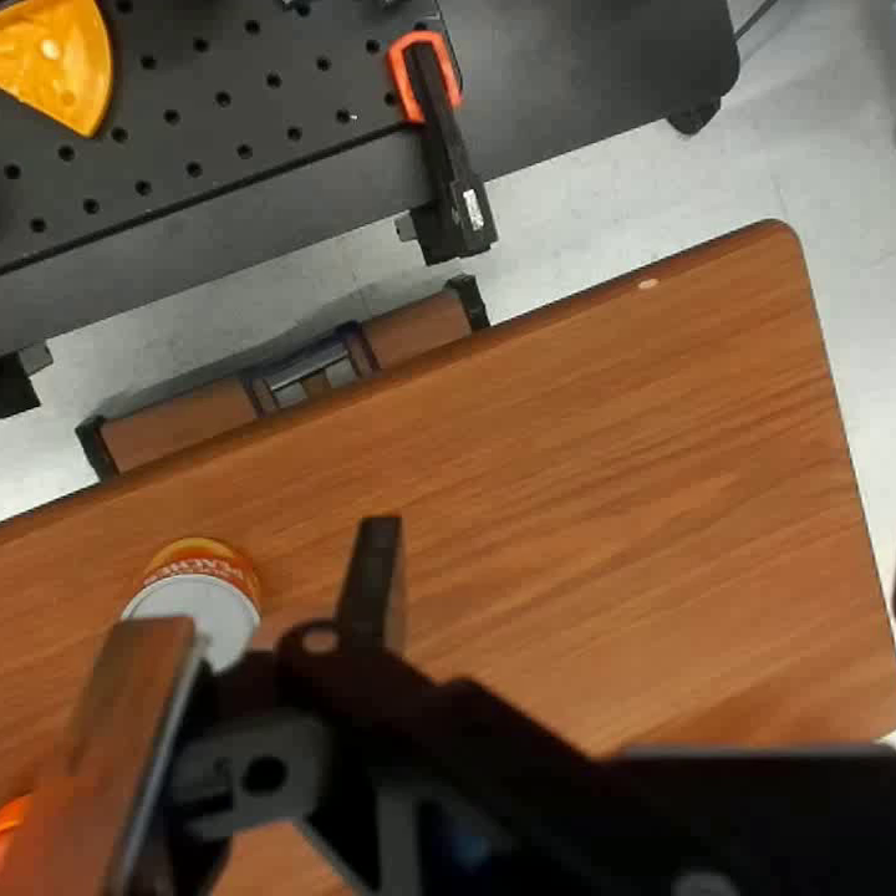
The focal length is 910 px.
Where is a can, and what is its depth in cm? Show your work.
Position in the image: (200, 580)
Edge pixels: (148, 566), (256, 627)
Apparent span = sqrt((256 - 148)^2 + (627 - 566)^2) = 124 px
Actual span: about 5.8 cm
Distance = focal length * actual span / apparent span = 910 * 5.8 / 124 = 42.6 cm
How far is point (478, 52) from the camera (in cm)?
45.8
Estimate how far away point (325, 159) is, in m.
0.448
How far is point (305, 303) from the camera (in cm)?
114.4
